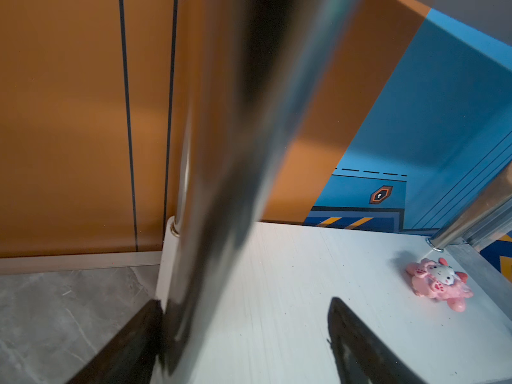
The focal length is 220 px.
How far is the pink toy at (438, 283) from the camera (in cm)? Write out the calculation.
Real size ≈ 5.5 cm
Opposite edges: (433, 298), (447, 263)
Size in the image = √((447 − 433)² + (298 − 263)²) = 38 px
Distance = focal length × real size / size in the image = 220 × 5.5 / 38 = 31.8 cm
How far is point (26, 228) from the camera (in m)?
0.263
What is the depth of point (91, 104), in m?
0.197
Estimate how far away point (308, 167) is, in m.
0.310
